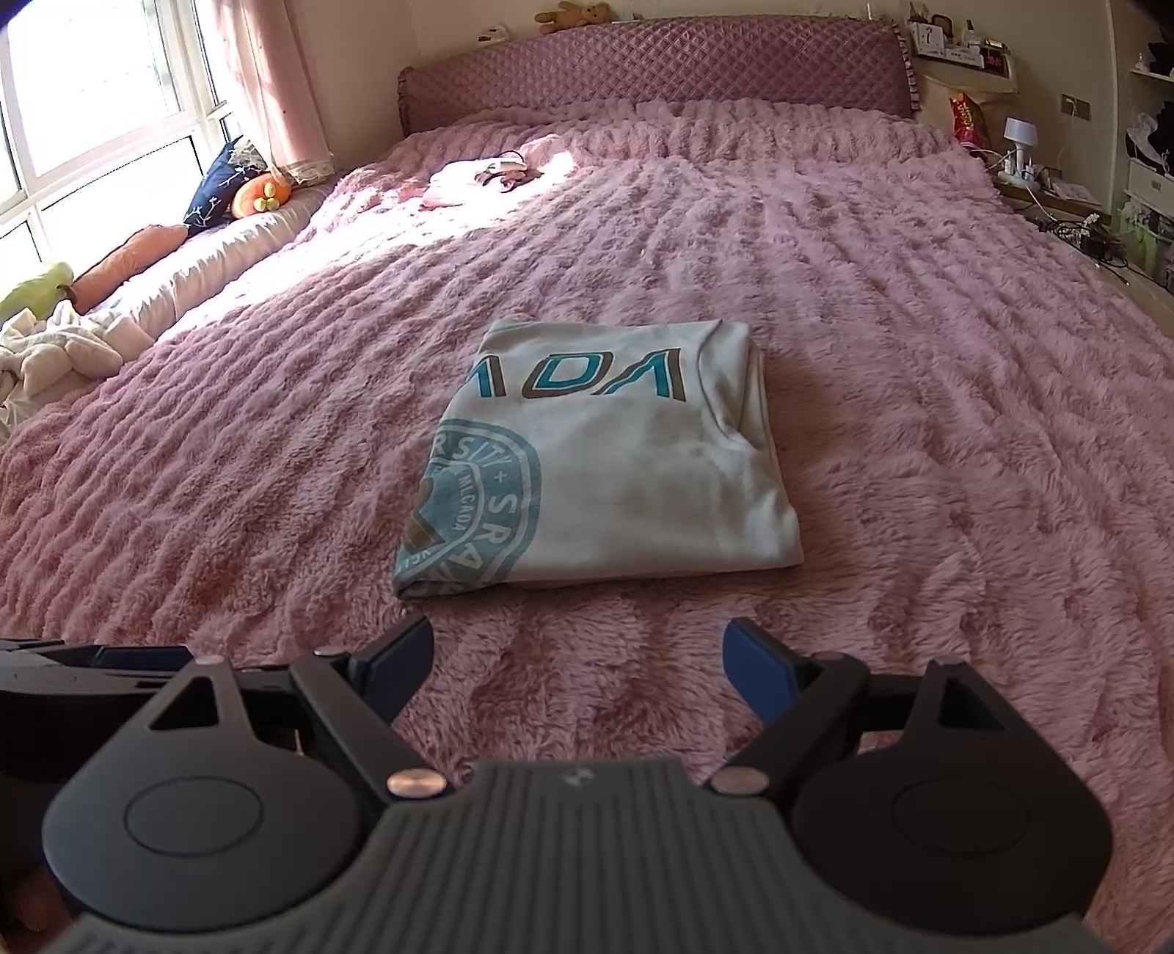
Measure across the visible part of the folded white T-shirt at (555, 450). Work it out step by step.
True size ≈ 25.9 cm
Edge pixels: (427, 461), (771, 433)
Size in pixels = √((771 - 427)² + (461 - 433)²) = 345 px
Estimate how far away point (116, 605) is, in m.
0.38
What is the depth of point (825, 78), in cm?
135.7
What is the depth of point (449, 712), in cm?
28.4
